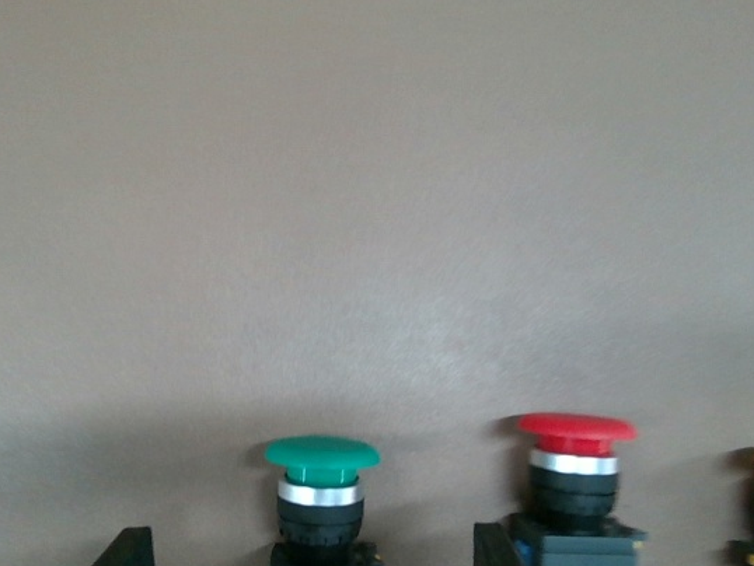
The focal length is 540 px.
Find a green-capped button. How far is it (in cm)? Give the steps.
Location: (321, 456)
Edge pixels: (265, 456), (374, 465)
Apparent span = √((374 - 265)² + (465 - 456)²) = 109 px
Actual span ≈ 3.5 cm
Depth = focal length · actual span / apparent span = 540 · 3.5 / 109 = 17.3 cm
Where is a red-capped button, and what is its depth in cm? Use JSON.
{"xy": [573, 482], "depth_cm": 17.8}
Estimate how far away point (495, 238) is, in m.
0.212
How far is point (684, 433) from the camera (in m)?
0.208
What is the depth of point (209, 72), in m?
0.213
